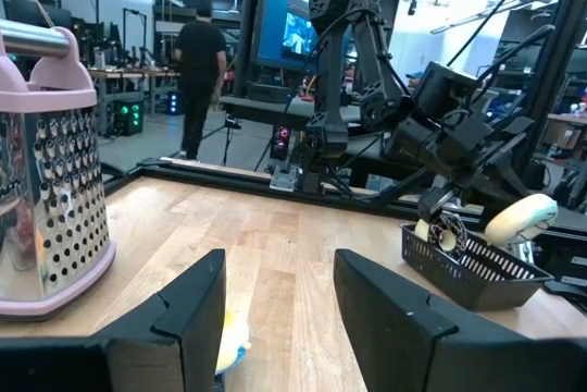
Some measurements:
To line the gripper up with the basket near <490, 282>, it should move 0.272 meters to the right and 0.172 meters down.
